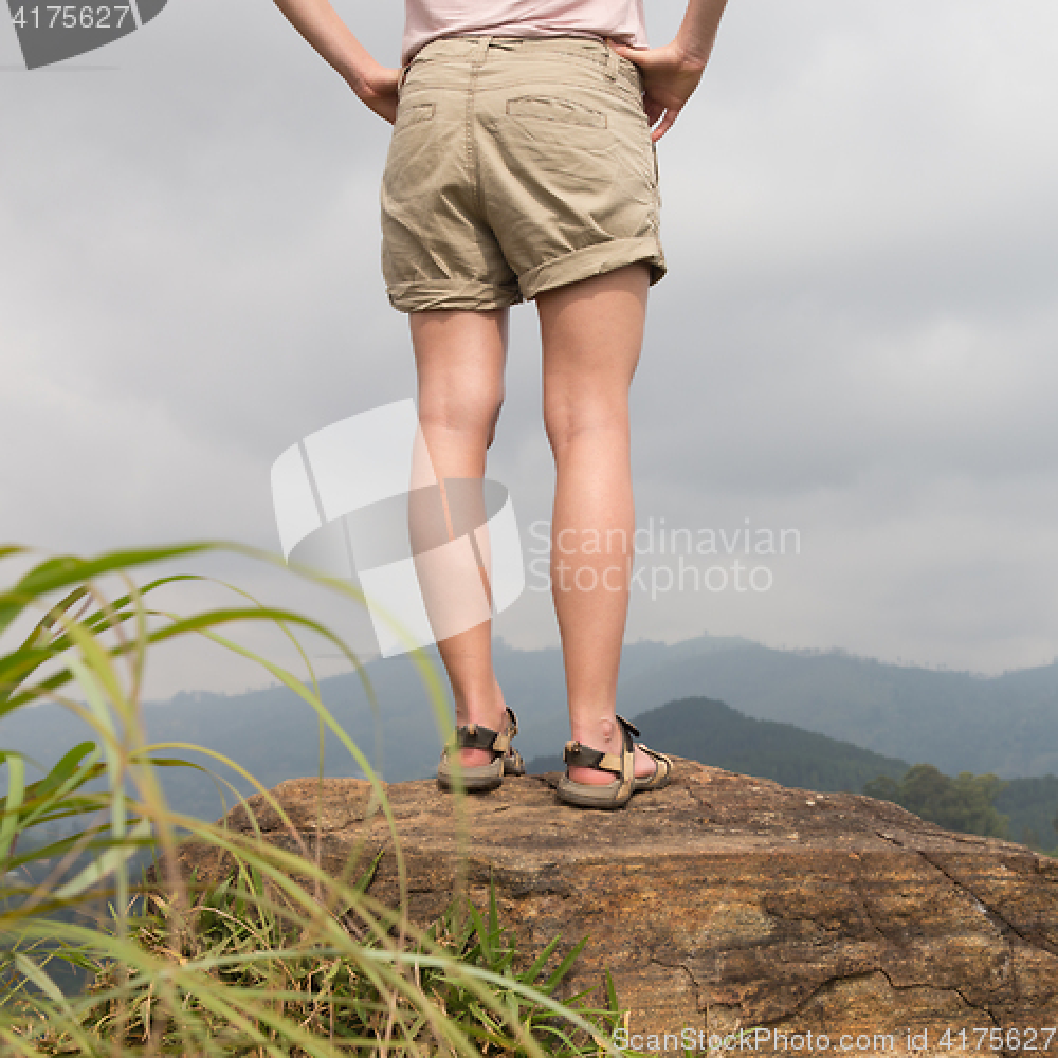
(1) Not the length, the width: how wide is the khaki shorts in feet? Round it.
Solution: 1 ft
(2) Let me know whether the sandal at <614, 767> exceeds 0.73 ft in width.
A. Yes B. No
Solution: B. No
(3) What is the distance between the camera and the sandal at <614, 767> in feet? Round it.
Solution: 5 ft
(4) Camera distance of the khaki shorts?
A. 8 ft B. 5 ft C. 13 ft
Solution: B. 5 ft
